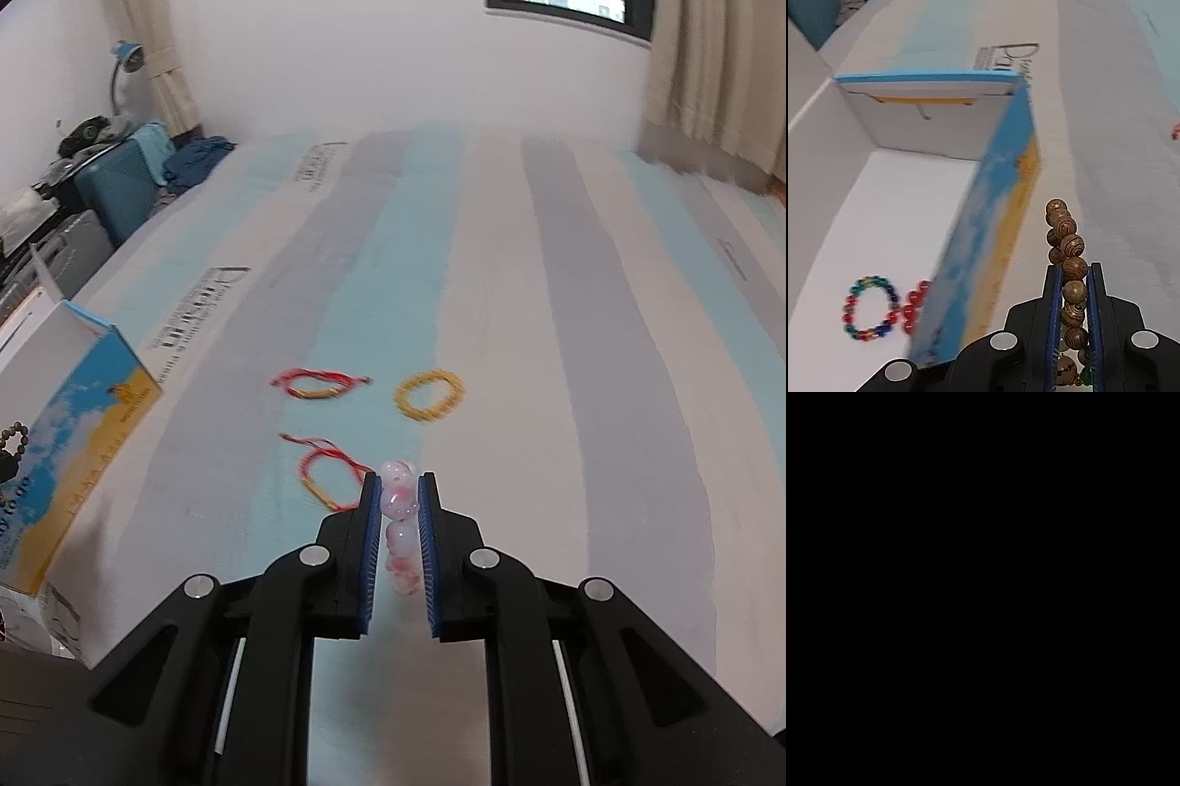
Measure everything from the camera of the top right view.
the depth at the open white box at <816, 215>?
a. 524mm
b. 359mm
b
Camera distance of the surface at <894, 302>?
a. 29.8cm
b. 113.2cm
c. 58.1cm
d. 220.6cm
a
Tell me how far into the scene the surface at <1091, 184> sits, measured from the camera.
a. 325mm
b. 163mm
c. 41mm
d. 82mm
a
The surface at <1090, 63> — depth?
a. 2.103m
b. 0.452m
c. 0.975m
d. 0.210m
b
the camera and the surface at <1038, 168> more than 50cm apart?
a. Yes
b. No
b
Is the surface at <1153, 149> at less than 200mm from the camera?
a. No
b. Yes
a
